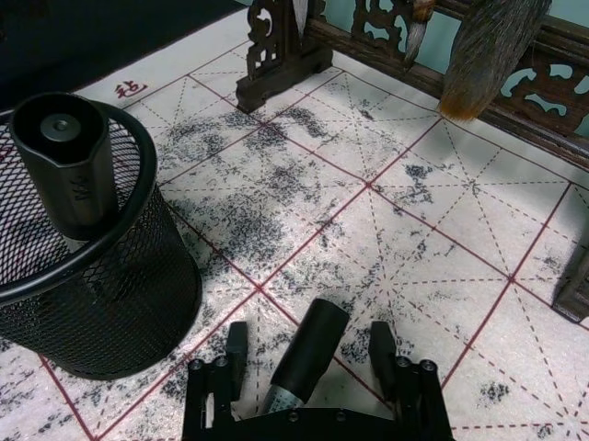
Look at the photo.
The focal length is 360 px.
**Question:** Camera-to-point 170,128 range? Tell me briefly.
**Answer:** Roughly 27.7 cm.

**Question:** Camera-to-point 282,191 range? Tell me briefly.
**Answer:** Roughly 23.8 cm.

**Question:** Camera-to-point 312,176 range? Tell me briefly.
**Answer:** Roughly 24.6 cm.

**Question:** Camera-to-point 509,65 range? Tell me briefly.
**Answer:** Roughly 15.9 cm.

